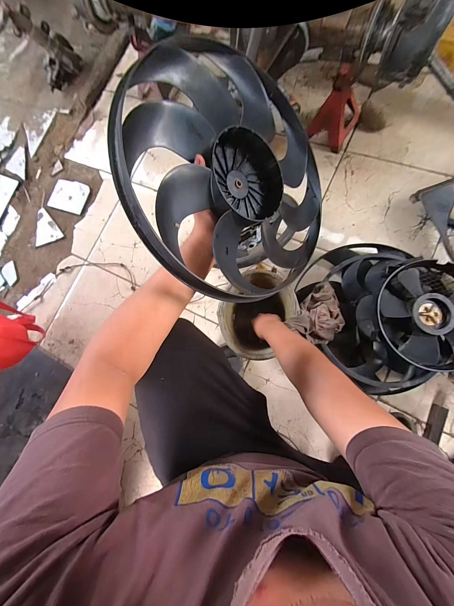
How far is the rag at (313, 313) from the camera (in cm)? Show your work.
Opposite edges: (329, 283), (291, 330)
Real size ≈ 17.7 cm
Size in the image = √((329 − 291)² + (330 − 283)²) = 60 px
Focal length ≈ 240 px
Distance from the camera = focal length × real size ÷ size in the image = 240 × 17.7 ÷ 60 = 70.8 cm
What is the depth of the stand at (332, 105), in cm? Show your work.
Opposite edges: (349, 62), (309, 138)
Real size ≈ 29.9 cm
Size in the image = √((349 − 309)² + (138 − 62)²) = 86 px
Distance from the camera = focal length × real size ÷ size in the image = 240 × 29.9 ÷ 86 = 83.4 cm
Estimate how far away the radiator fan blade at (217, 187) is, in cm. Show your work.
Opposite edges: (214, 39), (214, 299)
Real size ≈ 40.8 cm
Size in the image = 299 − 39 = 260 px
Distance from the camera = focal length × real size ÷ size in the image = 240 × 40.8 ÷ 260 = 37.7 cm
